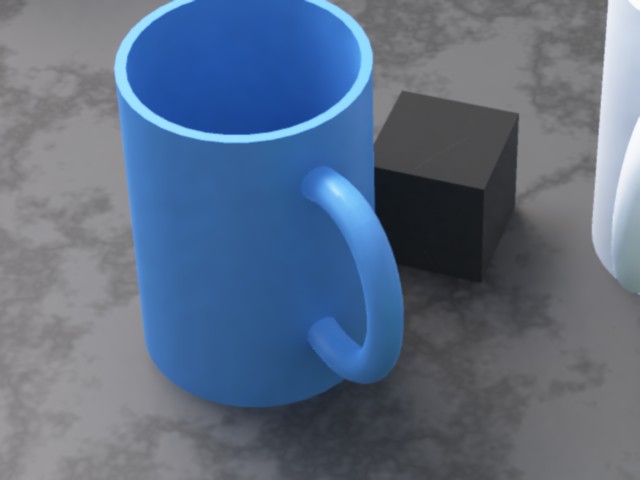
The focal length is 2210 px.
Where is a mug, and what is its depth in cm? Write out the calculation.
Position in the image: (257, 201)
Edge pixels: (131, 213), (373, 186)
Apparent size = sqrt((373 - 131)**2 + (213 - 186)**2) = 244 px
True size ~ 6.8 cm
Distance = focal length * true size / apparent size = 2210 * 6.8 / 244 = 61.6 cm
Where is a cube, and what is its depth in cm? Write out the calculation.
Position in the image: (445, 183)
Edge pixels: (425, 270), (458, 102)
Apparent size = sqrt((458 - 425)**2 + (270 - 102)**2) = 171 px
True size ~ 5.3 cm
Distance = focal length * true size / apparent size = 2210 * 5.3 / 171 = 68.5 cm
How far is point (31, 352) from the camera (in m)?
0.660
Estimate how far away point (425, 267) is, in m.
0.681
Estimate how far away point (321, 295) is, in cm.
61.9
